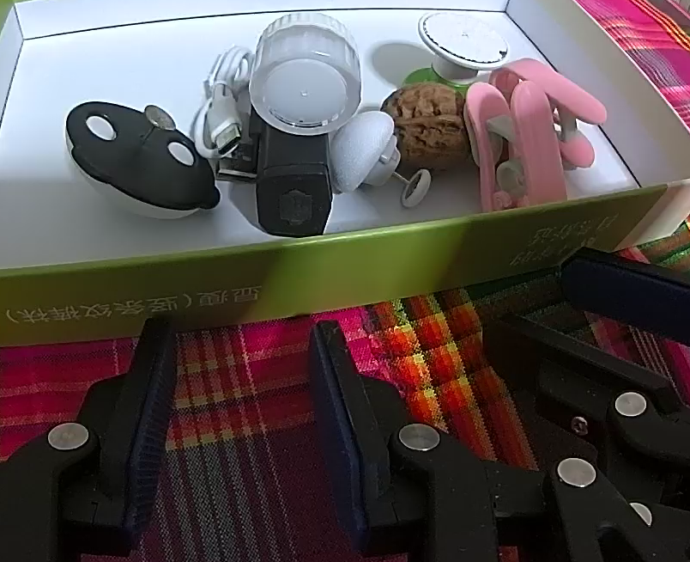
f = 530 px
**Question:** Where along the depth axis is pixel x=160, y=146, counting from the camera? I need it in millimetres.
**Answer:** The depth is 135mm.

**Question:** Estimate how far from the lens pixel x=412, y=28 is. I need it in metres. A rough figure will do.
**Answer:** Its depth is about 0.21m.

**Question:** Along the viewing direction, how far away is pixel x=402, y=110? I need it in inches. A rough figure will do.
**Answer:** Approximately 6in.

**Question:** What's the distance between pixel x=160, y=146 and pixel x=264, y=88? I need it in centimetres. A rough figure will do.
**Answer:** Estimated: 4cm.

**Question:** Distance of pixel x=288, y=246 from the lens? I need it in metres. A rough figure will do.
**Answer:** Close to 0.10m.

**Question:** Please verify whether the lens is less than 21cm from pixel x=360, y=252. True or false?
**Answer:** True

